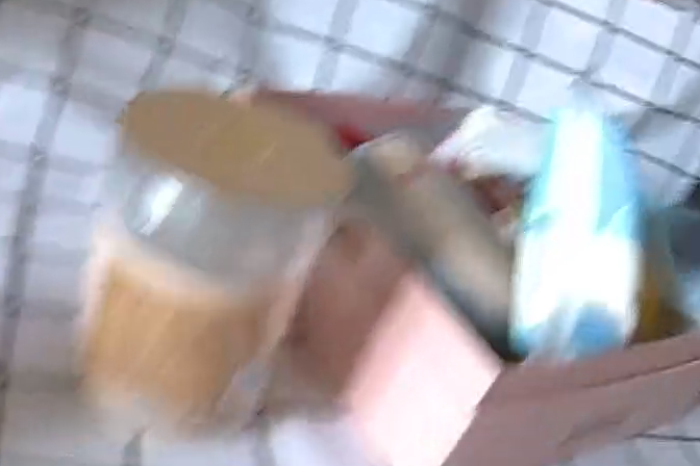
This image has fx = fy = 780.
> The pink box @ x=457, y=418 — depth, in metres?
I'd estimate 0.256 m.
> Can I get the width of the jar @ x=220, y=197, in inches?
Around 2.6 in across.
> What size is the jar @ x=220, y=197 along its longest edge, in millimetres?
Around 115 mm long.
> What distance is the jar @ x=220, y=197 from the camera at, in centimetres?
Estimated at 21.2 cm.
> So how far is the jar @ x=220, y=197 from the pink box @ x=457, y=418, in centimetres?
I get 11.2 cm.
